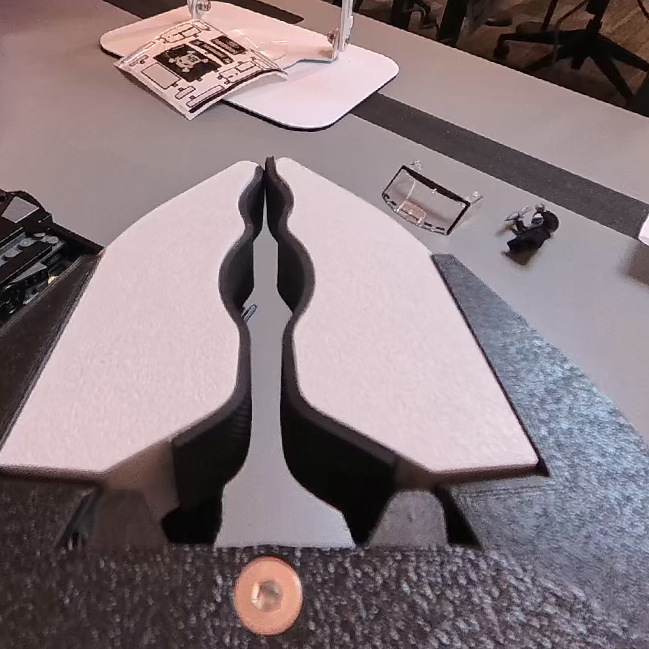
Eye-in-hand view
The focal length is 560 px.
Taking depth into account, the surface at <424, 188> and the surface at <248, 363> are 295 millimeters apart.
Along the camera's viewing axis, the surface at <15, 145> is 315 millimeters out.
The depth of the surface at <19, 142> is 317 millimeters.
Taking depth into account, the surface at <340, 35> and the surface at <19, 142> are 267 millimeters apart.
